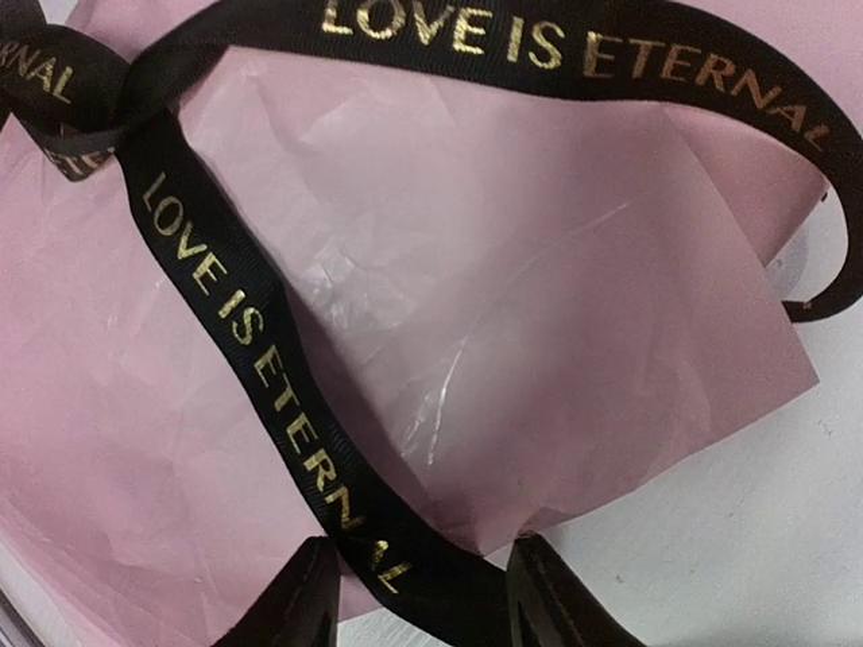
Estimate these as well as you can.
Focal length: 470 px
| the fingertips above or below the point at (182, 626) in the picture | above |
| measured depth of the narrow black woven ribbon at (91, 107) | 9.9 cm |
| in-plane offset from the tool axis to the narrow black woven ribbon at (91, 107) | left 9.7 cm; up 9.9 cm |
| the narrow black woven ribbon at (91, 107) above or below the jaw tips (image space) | above |
